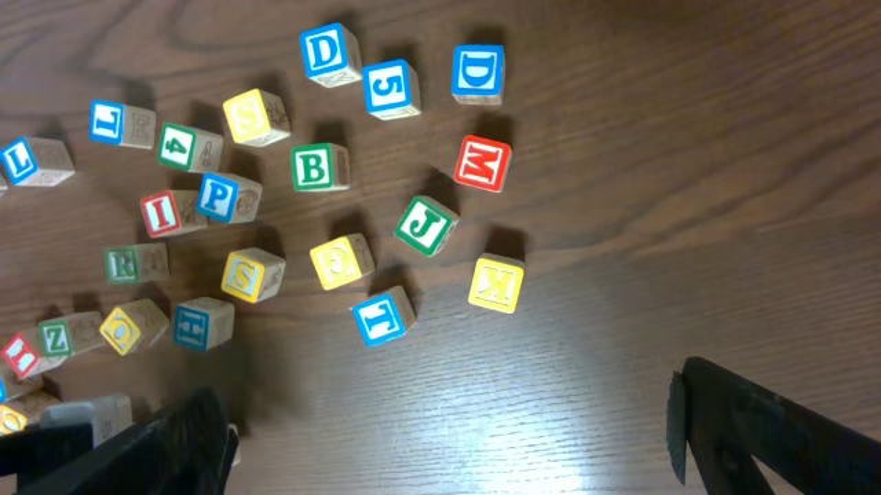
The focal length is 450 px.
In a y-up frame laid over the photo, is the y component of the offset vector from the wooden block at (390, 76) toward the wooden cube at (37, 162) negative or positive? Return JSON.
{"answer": "negative"}
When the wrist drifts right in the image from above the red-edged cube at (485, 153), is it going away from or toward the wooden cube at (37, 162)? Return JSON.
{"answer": "away from"}
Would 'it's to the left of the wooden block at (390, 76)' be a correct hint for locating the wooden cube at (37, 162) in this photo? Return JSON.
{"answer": "yes"}
